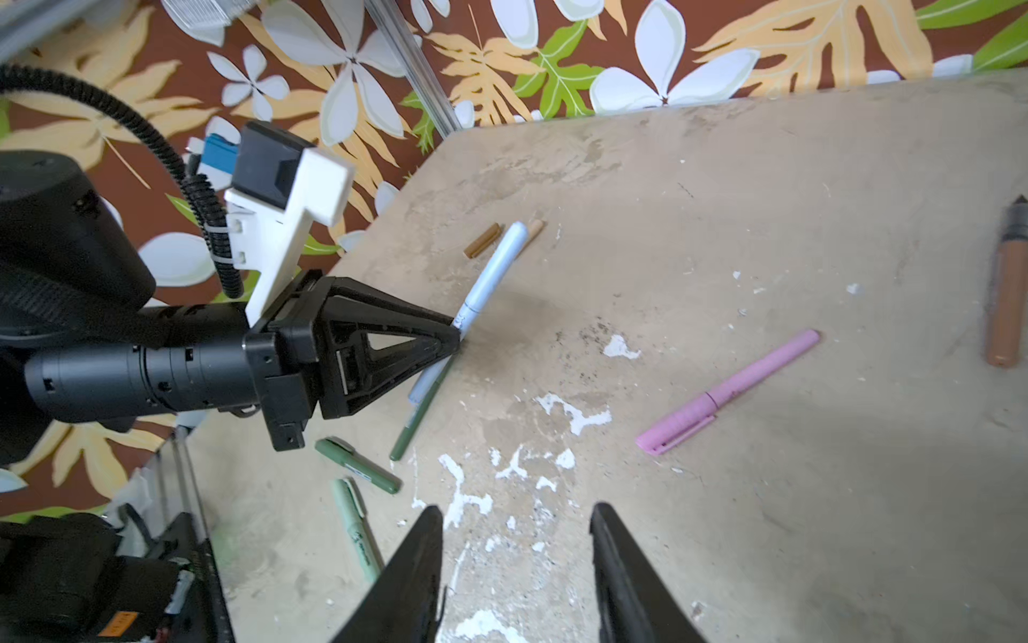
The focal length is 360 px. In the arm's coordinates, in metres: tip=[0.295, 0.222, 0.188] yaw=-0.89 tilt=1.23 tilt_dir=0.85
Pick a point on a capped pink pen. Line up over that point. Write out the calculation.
Capped pink pen: pixel (730, 392)
Spot straight below the gripper: (640, 600)
Error right in the picture ≈ 0.087 m
Error up in the picture ≈ 0.101 m
Picture right, in the arm's axes = (cos(yaw), sin(yaw)) = (cos(-0.89), sin(-0.89)) = (0.629, -0.777)
Picture up, in the arm's axes = (-sin(yaw), cos(yaw)) = (0.777, 0.629)
Move = error right × picture right + error up × picture up = 0.087 × (0.629, -0.777) + 0.101 × (0.777, 0.629) = (0.133, -0.004) m
Goal = tip + move = (0.295, 0.222) + (0.133, -0.004) = (0.428, 0.218) m
Length of the move = √(0.133² + (-0.004)²) = 0.133 m
Lined up before moving (within 0.02 m)? 0.133 ≥ 0.02, so no
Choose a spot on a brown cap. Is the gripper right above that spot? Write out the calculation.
Brown cap: pixel (483, 239)
Spot straight below the gripper: (640, 600)
Error right in the picture ≈ -0.111 m
Error up in the picture ≈ 0.364 m
Picture right, in the arm's axes = (cos(yaw), sin(yaw)) = (cos(-0.89), sin(-0.89)) = (0.629, -0.777)
Picture up, in the arm's axes = (-sin(yaw), cos(yaw)) = (0.777, 0.629)
Move = error right × picture right + error up × picture up = -0.111 × (0.629, -0.777) + 0.364 × (0.777, 0.629) = (0.213, 0.315) m
Goal = tip + move = (0.295, 0.222) + (0.213, 0.315) = (0.508, 0.537) m
Length of the move = √(0.213² + 0.315²) = 0.380 m
Lined up (within 0.02 m)? 0.380 ≥ 0.02, so no
